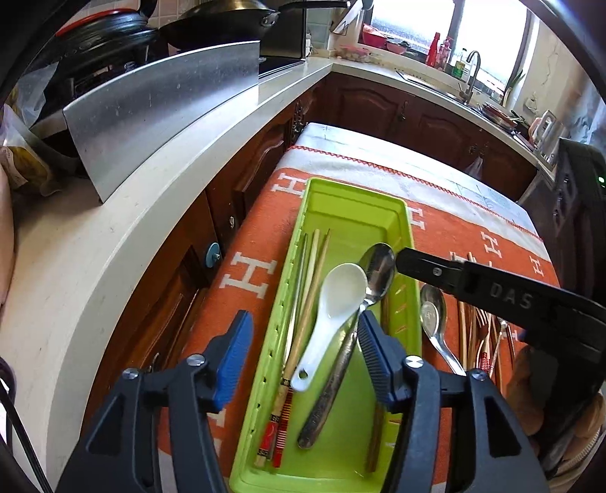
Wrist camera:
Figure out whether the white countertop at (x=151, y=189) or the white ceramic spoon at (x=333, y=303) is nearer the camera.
The white countertop.
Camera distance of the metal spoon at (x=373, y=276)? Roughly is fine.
22 centimeters.
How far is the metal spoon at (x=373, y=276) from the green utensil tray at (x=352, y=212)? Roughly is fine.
10 centimeters.
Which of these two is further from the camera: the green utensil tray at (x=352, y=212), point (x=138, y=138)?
The green utensil tray at (x=352, y=212).
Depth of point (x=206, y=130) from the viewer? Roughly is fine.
21 centimeters.
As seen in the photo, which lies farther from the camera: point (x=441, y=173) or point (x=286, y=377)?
Point (x=441, y=173).
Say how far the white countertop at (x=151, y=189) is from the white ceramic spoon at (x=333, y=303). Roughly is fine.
18 centimeters.
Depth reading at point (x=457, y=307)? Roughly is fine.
23 centimeters.
